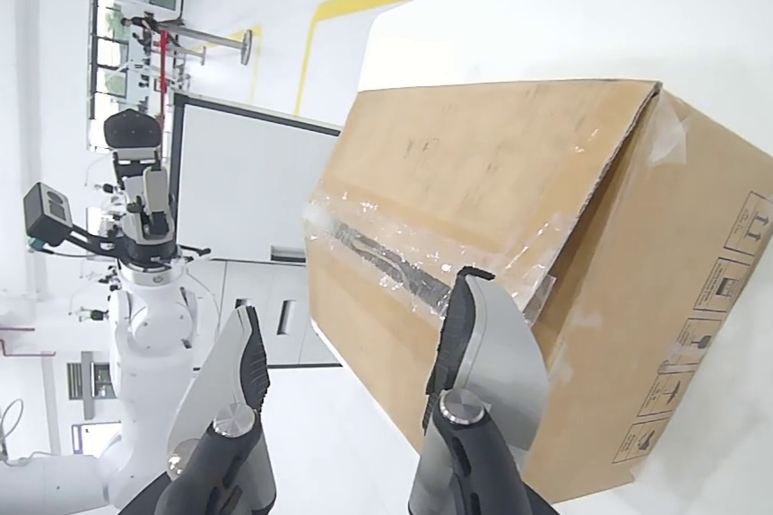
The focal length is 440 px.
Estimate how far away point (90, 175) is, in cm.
524.5
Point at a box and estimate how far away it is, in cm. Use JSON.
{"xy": [622, 215], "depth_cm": 20.0}
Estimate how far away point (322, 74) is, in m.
2.288
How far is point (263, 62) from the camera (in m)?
3.130
